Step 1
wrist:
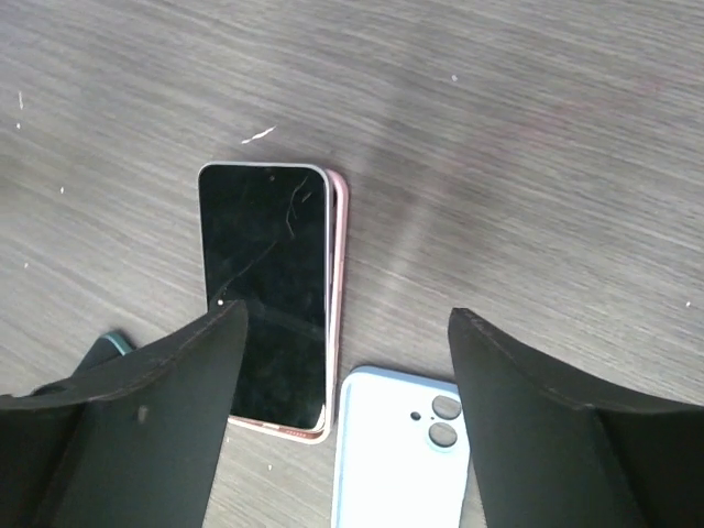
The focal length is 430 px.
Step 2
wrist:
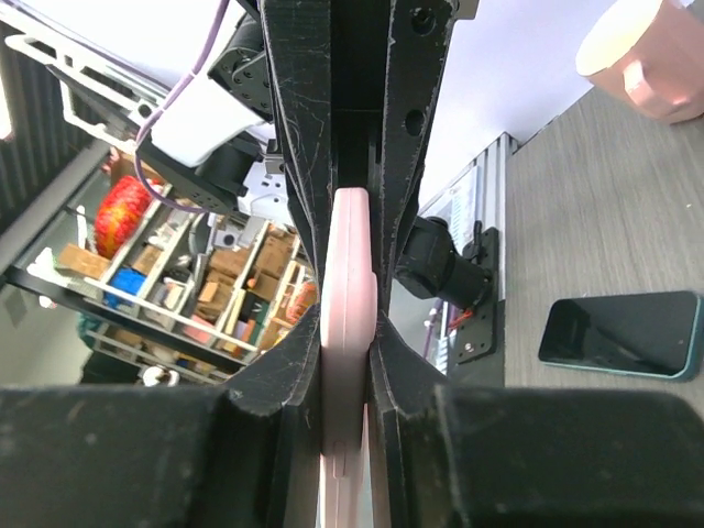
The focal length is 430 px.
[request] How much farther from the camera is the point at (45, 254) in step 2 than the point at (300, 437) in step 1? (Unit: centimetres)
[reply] 301.0 centimeters
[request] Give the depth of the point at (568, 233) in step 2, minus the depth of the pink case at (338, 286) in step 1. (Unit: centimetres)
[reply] 24.7 centimeters
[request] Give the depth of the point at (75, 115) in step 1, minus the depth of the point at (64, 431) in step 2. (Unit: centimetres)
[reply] 25.2 centimeters
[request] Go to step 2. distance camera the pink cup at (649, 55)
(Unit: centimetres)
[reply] About 35.1 centimeters
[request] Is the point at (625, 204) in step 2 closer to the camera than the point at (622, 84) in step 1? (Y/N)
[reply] N
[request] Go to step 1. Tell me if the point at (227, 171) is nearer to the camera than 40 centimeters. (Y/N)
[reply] Y
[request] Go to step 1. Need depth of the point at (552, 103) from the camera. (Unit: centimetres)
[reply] About 19.9 centimeters
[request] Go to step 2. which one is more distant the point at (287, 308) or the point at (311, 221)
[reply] The point at (287, 308)
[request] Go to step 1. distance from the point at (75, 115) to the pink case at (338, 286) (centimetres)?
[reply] About 21.3 centimeters
